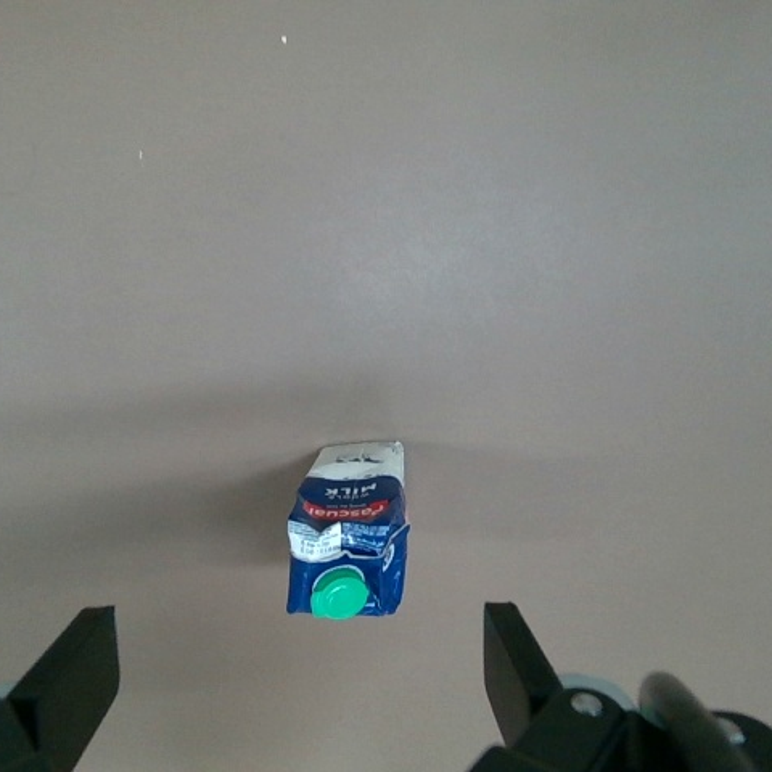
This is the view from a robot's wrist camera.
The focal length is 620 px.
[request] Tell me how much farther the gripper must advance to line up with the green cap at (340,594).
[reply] 7.7 inches
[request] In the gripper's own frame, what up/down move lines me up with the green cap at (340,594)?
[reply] 3.4 inches down
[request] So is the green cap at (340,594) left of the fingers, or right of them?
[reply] right
